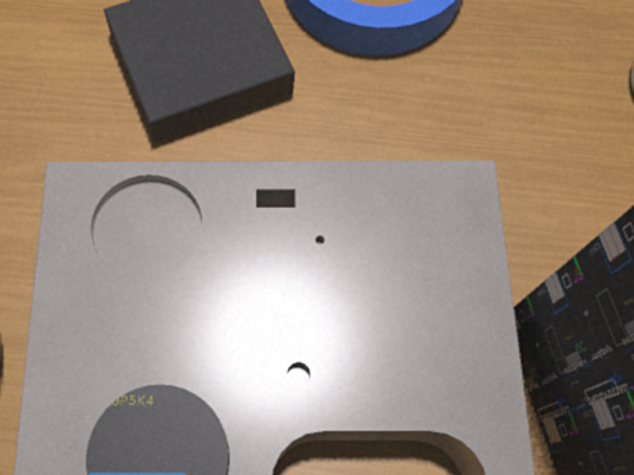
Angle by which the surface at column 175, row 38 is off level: 0°
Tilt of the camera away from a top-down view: 22°
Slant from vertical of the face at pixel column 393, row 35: 0°
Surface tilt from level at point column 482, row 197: 0°
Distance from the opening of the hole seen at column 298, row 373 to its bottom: 0.008 m
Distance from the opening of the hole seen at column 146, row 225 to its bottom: 0.006 m
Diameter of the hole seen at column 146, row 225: 0.050 m
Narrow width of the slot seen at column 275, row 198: 0.009 m
